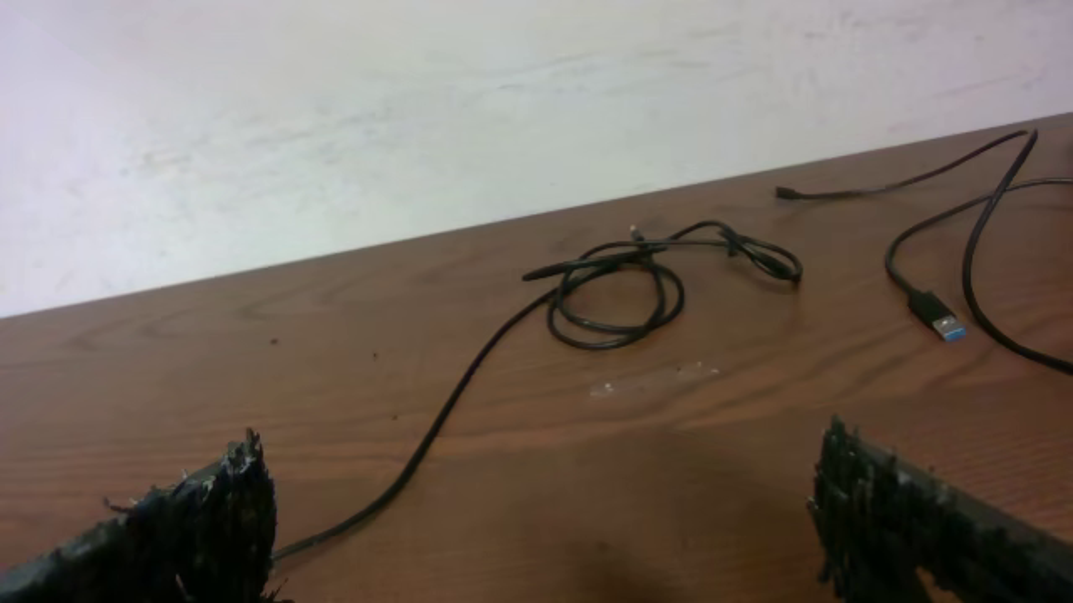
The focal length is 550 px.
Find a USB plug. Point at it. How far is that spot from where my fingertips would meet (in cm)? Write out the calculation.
Where the fingertips would meet: at (530, 498), depth: about 9.5 cm
USB plug: at (929, 309), depth: about 35.3 cm
Forward = object depth - fingertip depth = 35.3 - 9.5 = 25.8 cm
Right of the fingertips: about 26.1 cm
Down from the fingertips: about -2.8 cm
Distance = sqrt(forward^2 + right^2 + down^2) = sqrt(25.8^2 + 26.1^2 + (-2.8)^2) = 36.8 cm
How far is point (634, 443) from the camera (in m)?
0.31
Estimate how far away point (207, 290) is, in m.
0.62
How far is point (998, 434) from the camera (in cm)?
26.5
